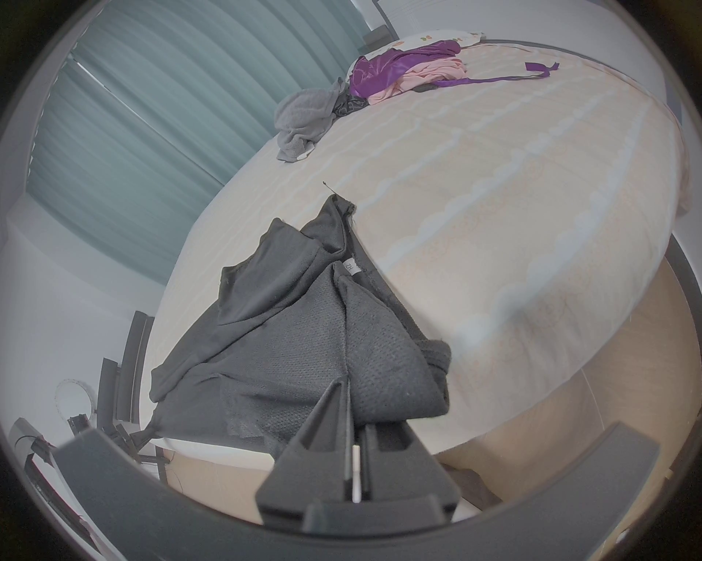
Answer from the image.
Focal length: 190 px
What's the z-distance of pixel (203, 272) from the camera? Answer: About 40.4 cm.
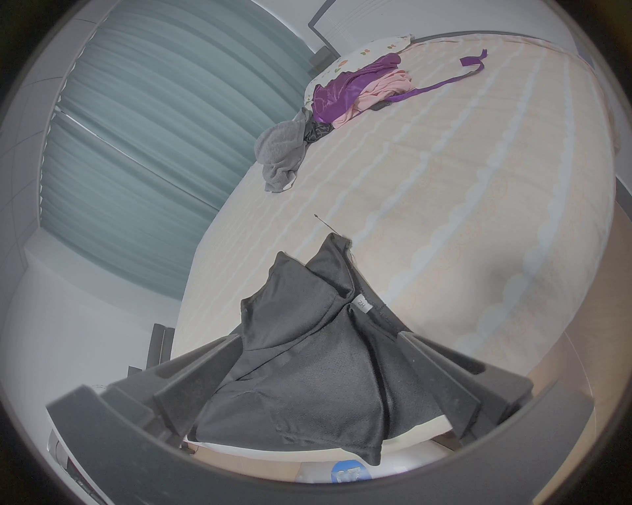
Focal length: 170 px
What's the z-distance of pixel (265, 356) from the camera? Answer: About 21.3 cm.
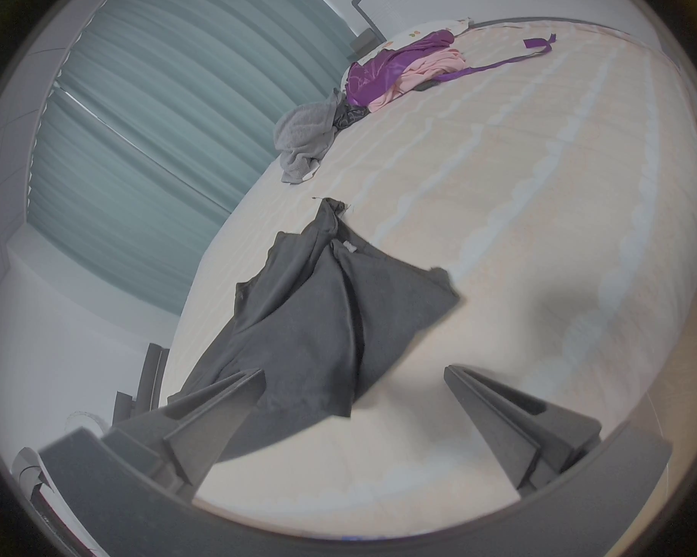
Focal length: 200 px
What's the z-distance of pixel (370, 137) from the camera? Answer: About 29.0 cm.
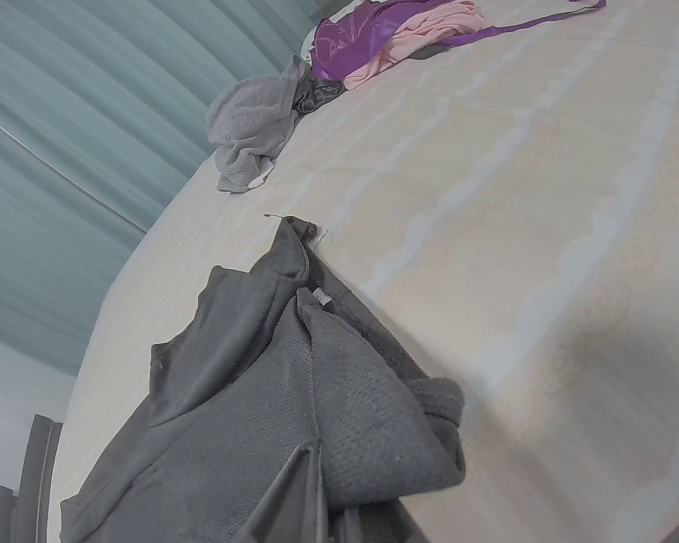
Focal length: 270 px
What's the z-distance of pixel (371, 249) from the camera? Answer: About 16.6 cm.
